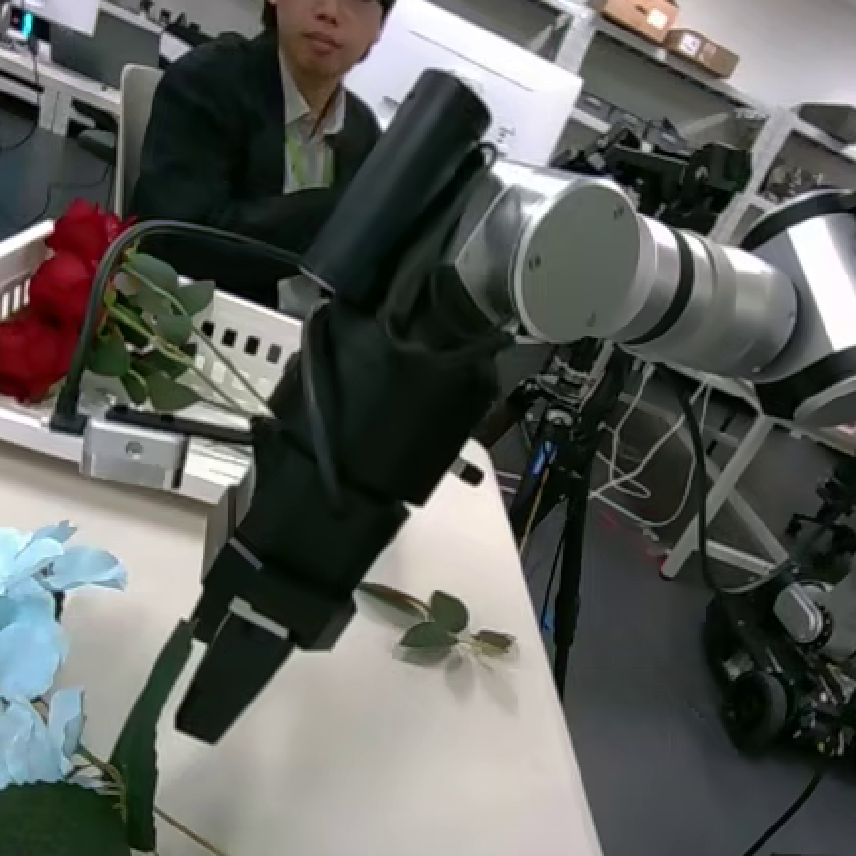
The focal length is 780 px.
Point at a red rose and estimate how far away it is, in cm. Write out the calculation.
Pixel: (28, 359)
Edges: (6, 394), (44, 318)
Size in the image = sqrt((44 - 6)**2 + (394 - 318)**2) = 85 px
Physical size ~ 7.4 cm
Distance from the camera = focal length * physical size / size in the image = 780 * 7.4 / 85 = 67.9 cm
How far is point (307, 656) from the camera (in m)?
0.556
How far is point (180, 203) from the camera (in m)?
1.075
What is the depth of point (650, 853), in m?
1.626
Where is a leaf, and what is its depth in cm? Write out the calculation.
Pixel: (447, 611)
Edges: (429, 602), (467, 622)
Size in the image = sqrt((467 - 429)**2 + (622 - 602)**2) = 43 px
Physical size ~ 3.7 cm
Distance from the camera = focal length * physical size / size in the image = 780 * 3.7 / 43 = 67.1 cm
